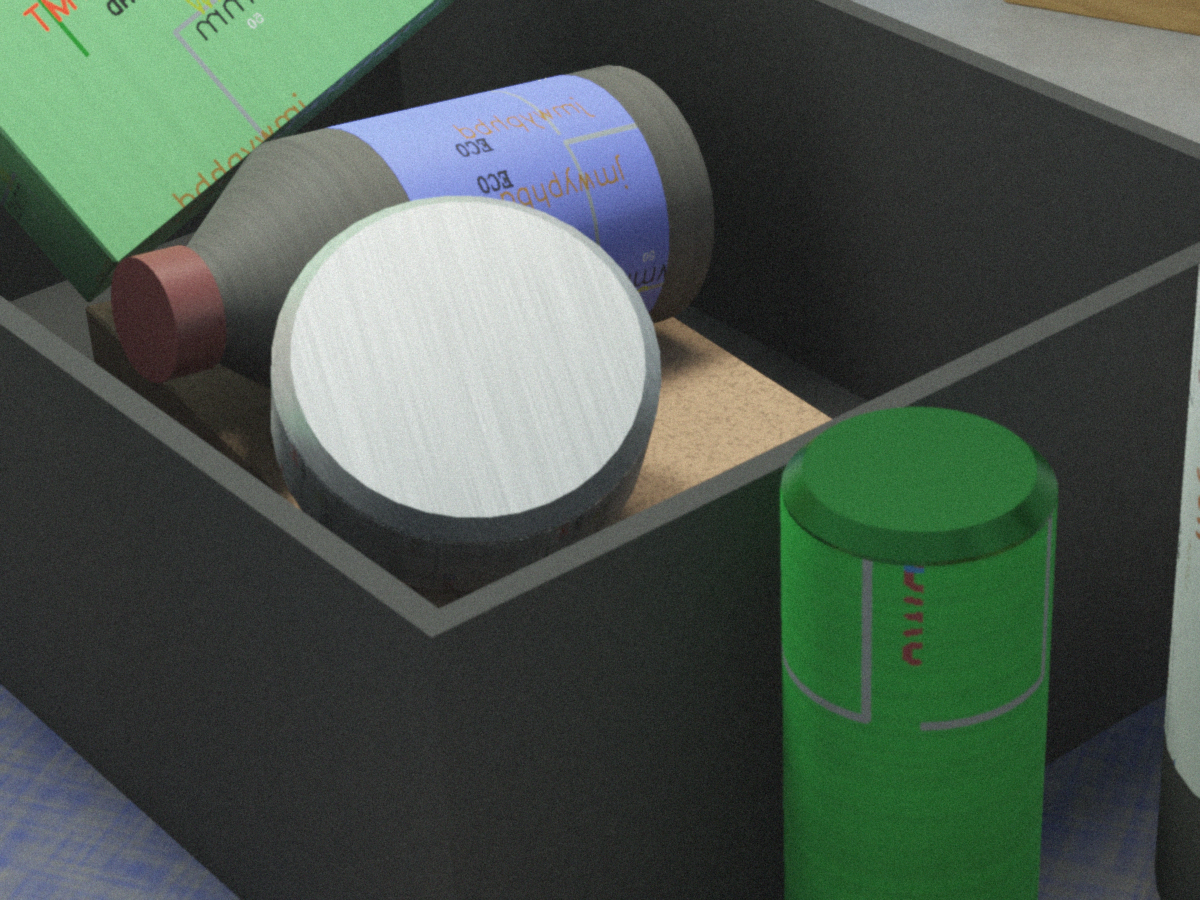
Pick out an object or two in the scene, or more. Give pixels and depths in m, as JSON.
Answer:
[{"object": "can", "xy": [462, 389], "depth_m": 0.625}]

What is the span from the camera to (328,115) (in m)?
0.957

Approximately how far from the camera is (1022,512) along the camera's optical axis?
0.544 metres

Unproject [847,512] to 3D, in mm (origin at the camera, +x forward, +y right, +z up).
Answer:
(545, 46, -12)

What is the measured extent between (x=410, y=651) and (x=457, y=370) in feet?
0.314

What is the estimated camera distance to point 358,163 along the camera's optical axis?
26.83 inches

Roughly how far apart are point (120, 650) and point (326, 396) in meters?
0.089

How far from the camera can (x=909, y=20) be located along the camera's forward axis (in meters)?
3.246

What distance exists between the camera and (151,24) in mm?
699

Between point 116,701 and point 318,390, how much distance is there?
0.106 metres

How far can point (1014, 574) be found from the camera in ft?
1.787

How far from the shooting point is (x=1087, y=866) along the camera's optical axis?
66.0 centimetres

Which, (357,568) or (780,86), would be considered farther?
(780,86)

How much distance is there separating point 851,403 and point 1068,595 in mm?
173

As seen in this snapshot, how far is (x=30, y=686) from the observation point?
72.1 cm

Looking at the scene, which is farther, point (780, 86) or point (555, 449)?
point (780, 86)

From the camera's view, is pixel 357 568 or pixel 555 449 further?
pixel 555 449

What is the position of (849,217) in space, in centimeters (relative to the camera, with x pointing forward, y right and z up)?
(80.9, 6.9, 6.5)
